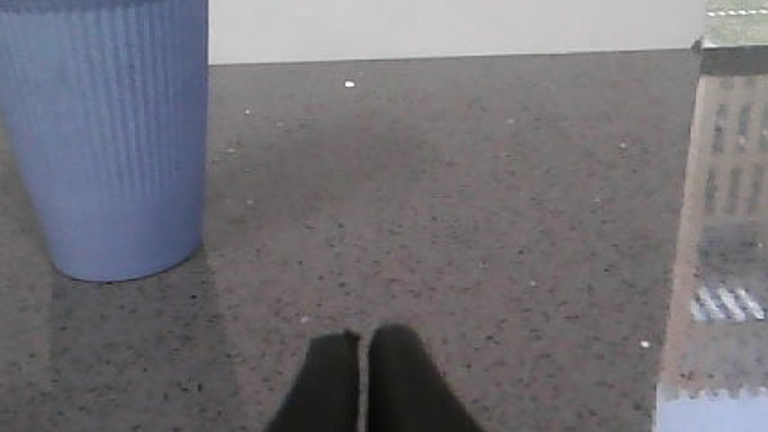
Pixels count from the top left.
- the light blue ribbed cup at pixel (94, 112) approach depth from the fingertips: 17.1 cm.
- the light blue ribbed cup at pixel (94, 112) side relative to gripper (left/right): Left.
